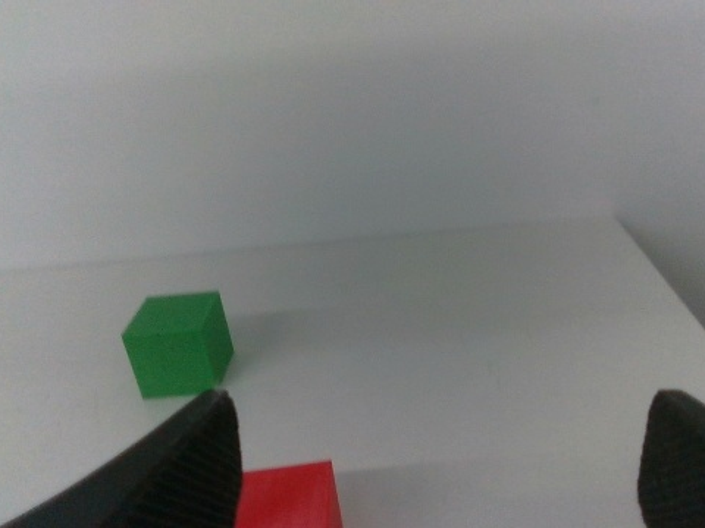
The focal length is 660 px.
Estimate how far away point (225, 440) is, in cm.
10.8
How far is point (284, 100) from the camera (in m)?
0.589
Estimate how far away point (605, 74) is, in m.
0.590
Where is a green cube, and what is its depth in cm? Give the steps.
Location: (178, 345)
Opposite edges: (128, 357), (229, 331)
Apparent size = sqrt((229 - 128)^2 + (357 - 331)^2) = 104 px
True size: about 6.9 cm
Distance from the camera = focal length * true size / apparent size = 660 * 6.9 / 104 = 43.8 cm
